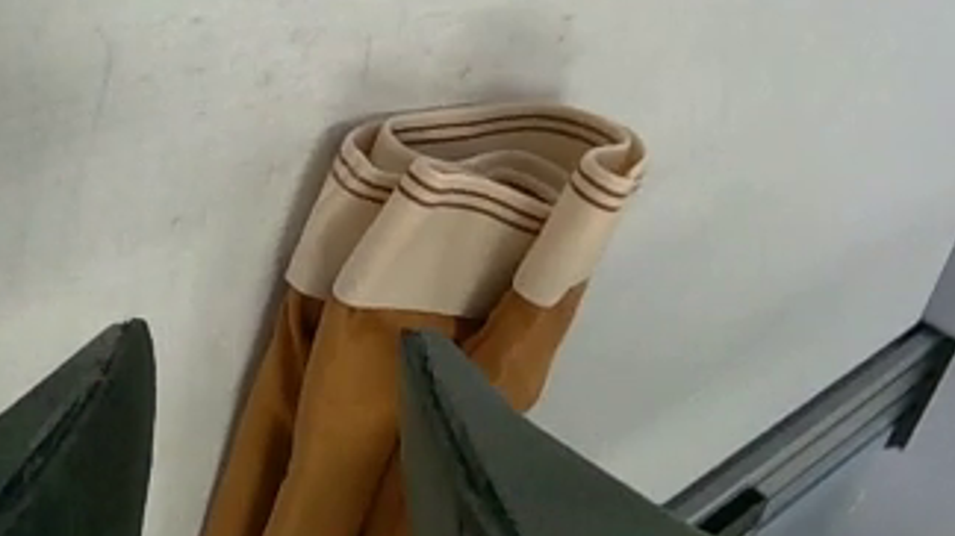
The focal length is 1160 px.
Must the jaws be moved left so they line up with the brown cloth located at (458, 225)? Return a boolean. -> False
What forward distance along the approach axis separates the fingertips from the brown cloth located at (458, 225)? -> It's 8.6 centimeters.
